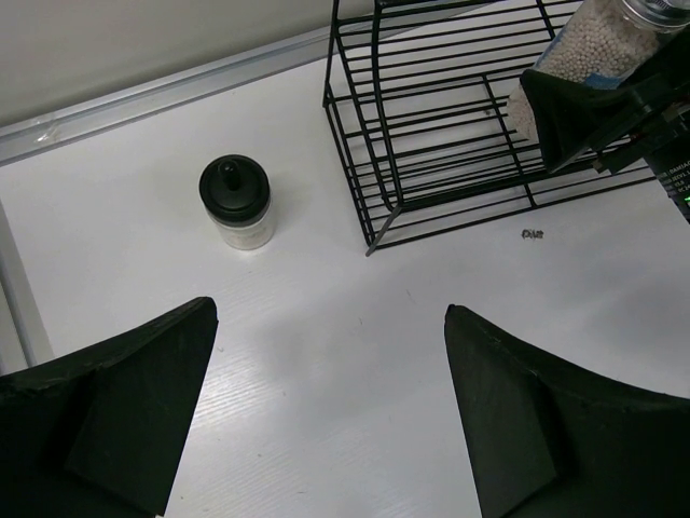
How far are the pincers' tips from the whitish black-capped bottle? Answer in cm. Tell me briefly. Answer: Looks like 24.8cm.
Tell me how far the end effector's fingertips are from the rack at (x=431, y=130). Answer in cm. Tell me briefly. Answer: 43.7cm away.
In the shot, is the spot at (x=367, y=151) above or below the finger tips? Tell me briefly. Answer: In the shot, the spot at (x=367, y=151) is above the finger tips.
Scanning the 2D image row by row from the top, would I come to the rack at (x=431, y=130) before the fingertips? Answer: Yes.
